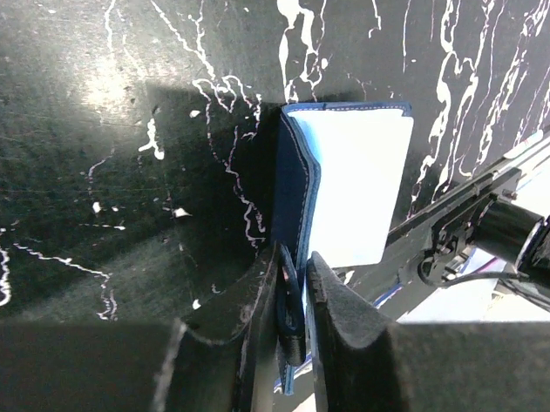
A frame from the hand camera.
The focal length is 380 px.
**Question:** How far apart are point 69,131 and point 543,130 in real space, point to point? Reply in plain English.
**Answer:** A straight line from point 69,131 to point 543,130 would be 563 mm long.

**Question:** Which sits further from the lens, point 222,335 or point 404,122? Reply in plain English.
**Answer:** In terms of distance to the camera, between point 404,122 and point 222,335 the larger belongs to point 404,122.

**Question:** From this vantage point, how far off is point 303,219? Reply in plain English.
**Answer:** The estimated depth of point 303,219 from the camera is 124 mm.

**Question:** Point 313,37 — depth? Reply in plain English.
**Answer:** The camera is separated from point 313,37 by 172 mm.

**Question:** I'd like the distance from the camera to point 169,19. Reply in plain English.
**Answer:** From the lens, point 169,19 is about 130 mm away.

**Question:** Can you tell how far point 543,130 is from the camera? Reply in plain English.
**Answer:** Point 543,130 is at a depth of 482 mm.

